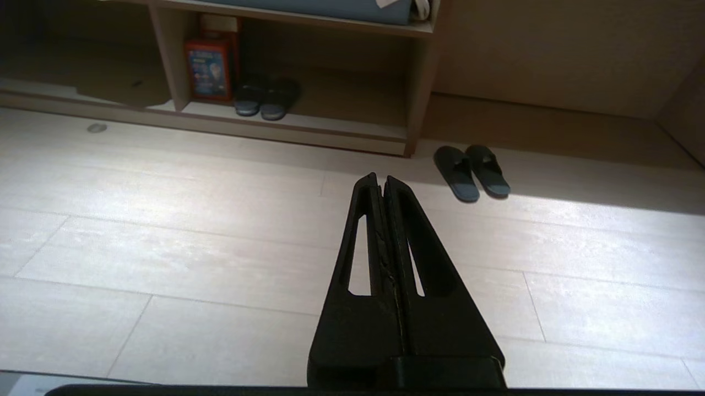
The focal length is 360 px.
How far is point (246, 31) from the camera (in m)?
1.471
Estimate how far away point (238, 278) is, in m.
0.842
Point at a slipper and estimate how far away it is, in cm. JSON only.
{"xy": [451, 160], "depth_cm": 120.9}
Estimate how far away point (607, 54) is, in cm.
145.5
